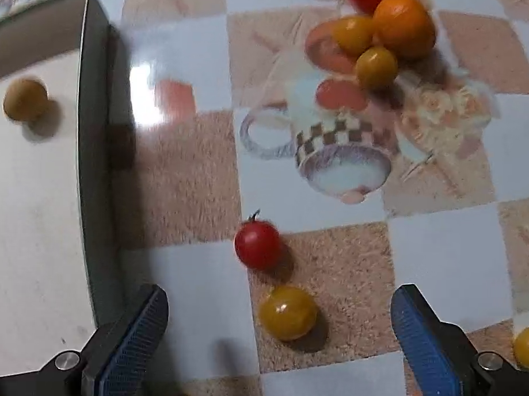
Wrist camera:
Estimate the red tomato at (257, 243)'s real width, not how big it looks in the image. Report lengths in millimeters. Approx. 20 mm
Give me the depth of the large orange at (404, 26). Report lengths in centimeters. Approx. 15 cm
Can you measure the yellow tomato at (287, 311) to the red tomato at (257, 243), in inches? Approx. 1 in
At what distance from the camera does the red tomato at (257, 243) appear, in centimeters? Approx. 14 cm
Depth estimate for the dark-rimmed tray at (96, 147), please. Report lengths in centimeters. Approx. 15 cm
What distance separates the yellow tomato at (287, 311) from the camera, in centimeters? Approx. 13 cm
